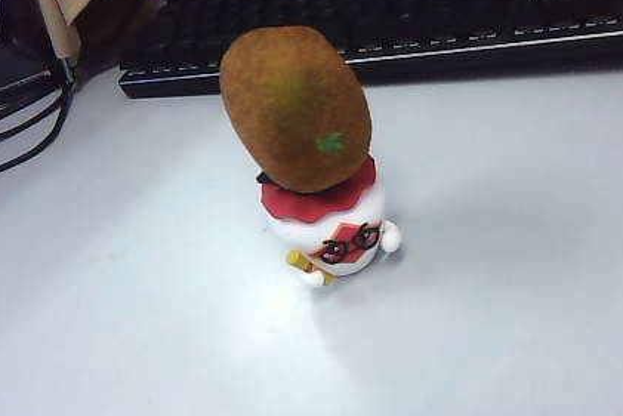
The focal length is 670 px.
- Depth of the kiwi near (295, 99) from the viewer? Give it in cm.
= 23.6
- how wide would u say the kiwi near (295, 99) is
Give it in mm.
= 49
